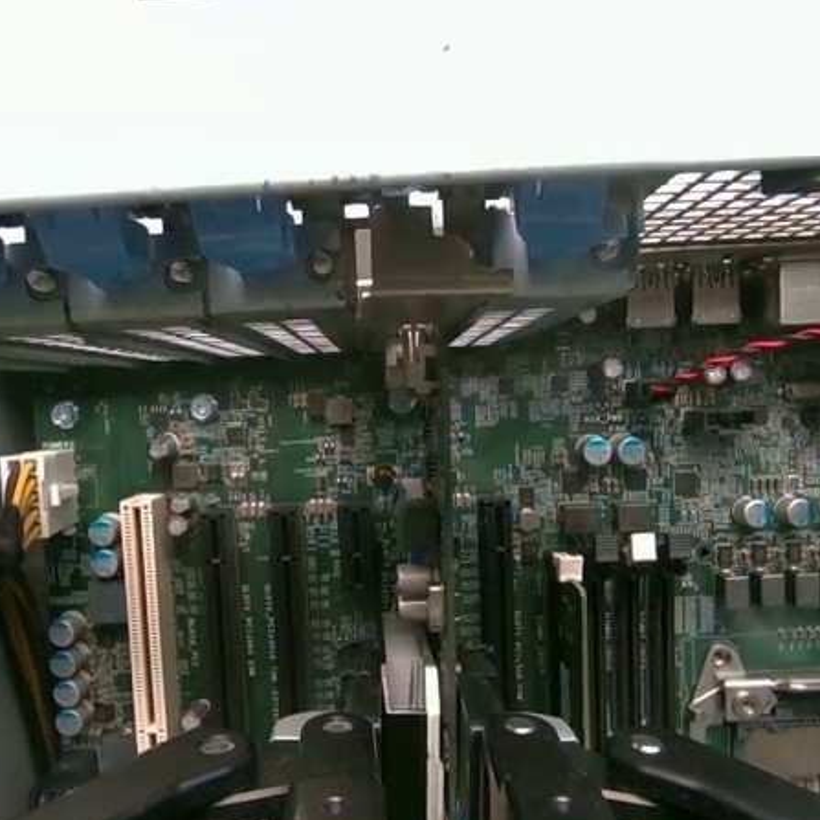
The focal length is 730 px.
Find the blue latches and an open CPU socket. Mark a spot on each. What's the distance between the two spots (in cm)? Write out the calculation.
Blue latches: pixel (246, 232), depth ~ 9.1 cm
Open CPU socket: pixel (813, 731), depth ~ 21.5 cm
Offset across the image ~ 18.6 cm
Depth offset = 21.5 - 9.1 = 12.4 cm
Straight-line distance = sqrt(offset across the image**2 + depth offset**2) = sqrt(18.6**2 + 12.4**2) = 22.4 cm
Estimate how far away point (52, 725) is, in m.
0.215
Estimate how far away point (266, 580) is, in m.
0.216
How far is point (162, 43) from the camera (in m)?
0.061
